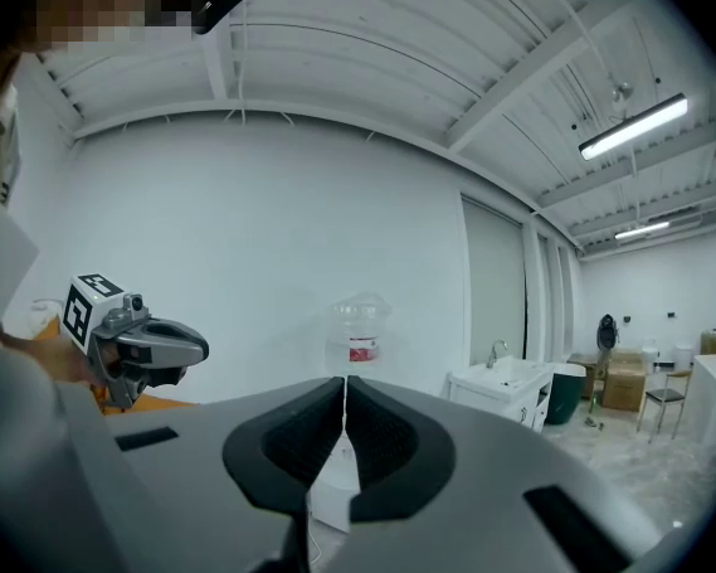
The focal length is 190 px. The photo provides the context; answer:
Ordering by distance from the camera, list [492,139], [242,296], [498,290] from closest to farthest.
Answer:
[242,296]
[492,139]
[498,290]

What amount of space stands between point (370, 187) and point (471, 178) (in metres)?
1.346

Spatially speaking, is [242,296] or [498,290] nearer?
[242,296]

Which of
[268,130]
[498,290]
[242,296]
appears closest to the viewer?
[242,296]

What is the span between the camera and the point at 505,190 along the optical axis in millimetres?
2040

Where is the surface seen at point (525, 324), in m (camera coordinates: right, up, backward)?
(2.323, -0.523, -2.134)

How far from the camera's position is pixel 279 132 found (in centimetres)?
118.7

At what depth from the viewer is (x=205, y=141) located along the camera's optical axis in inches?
39.32

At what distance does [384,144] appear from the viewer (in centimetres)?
146.7

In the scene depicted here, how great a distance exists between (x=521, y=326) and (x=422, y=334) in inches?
75.51

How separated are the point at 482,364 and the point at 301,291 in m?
1.715

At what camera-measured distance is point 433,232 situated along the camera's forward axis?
1476mm

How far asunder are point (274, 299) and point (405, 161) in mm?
1573

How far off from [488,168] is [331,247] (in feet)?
6.454

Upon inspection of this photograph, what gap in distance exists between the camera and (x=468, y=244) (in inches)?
72.65

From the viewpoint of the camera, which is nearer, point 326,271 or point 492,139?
point 326,271

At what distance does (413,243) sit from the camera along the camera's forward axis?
1.392 metres

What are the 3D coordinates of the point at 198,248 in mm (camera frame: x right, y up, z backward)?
(-977, 232, -941)

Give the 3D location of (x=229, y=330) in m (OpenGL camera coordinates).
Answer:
(-0.738, -0.256, -0.952)

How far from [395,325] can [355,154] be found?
1362 millimetres

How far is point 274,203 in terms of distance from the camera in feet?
3.662

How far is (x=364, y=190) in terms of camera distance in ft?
4.337

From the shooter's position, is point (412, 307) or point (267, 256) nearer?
point (267, 256)
